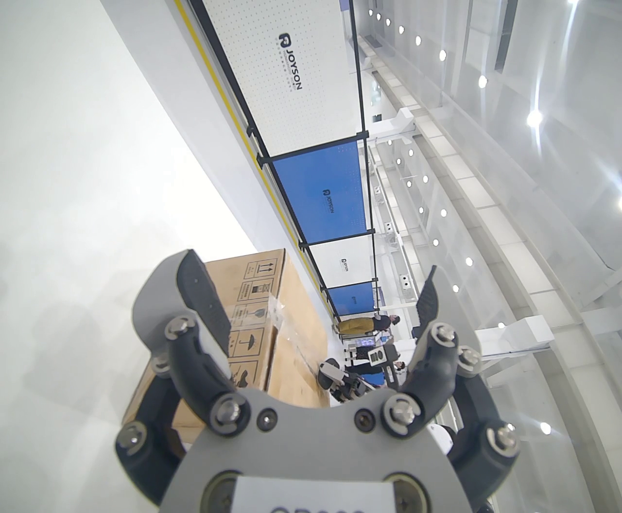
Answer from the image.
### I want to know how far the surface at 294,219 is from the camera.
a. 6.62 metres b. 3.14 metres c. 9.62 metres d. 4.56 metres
b

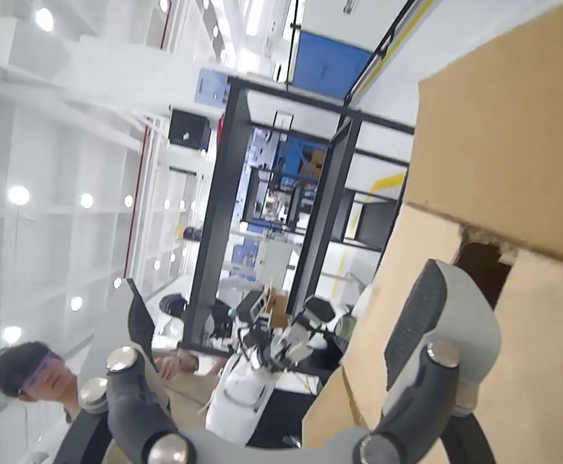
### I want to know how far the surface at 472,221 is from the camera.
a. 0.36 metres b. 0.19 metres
b

